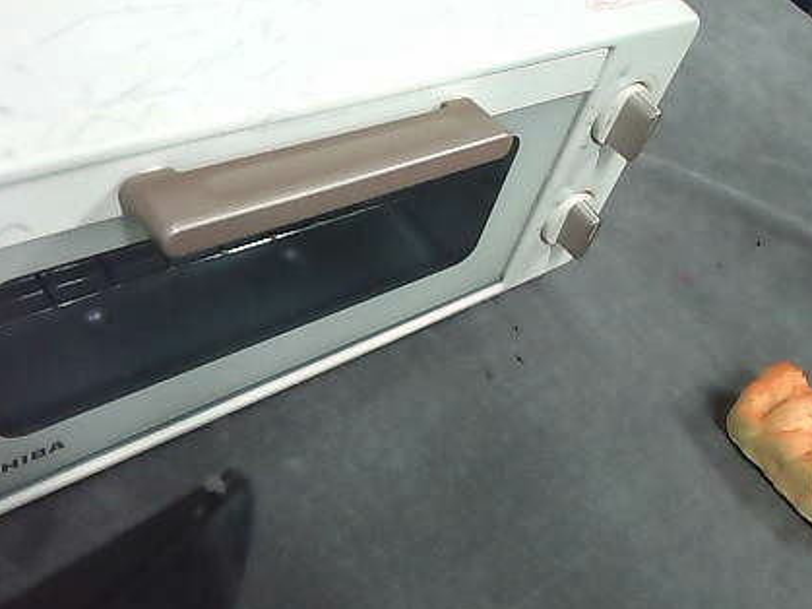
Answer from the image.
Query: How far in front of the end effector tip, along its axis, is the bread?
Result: 13 in
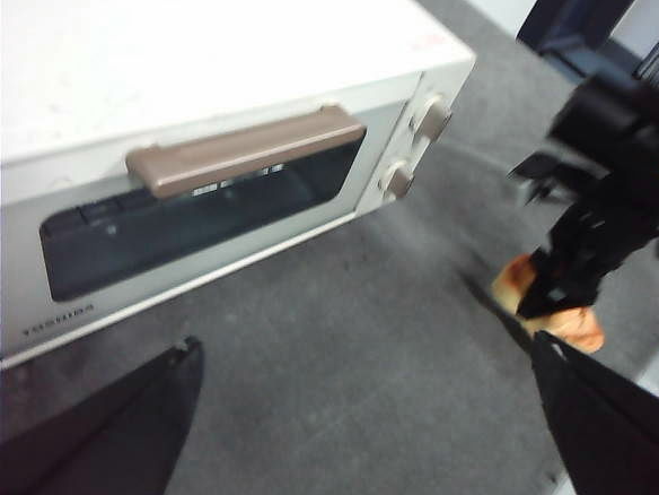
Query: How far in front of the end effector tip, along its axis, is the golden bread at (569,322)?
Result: 11 in
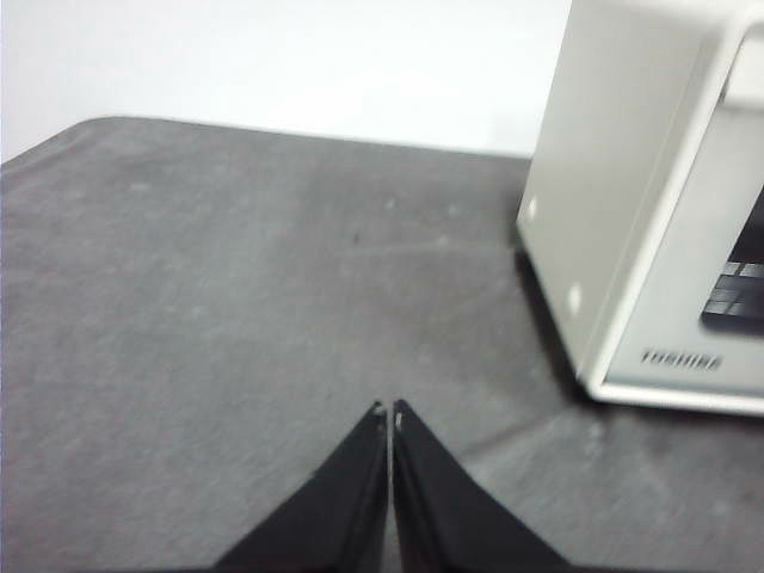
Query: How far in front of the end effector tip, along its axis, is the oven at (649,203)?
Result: 5 in
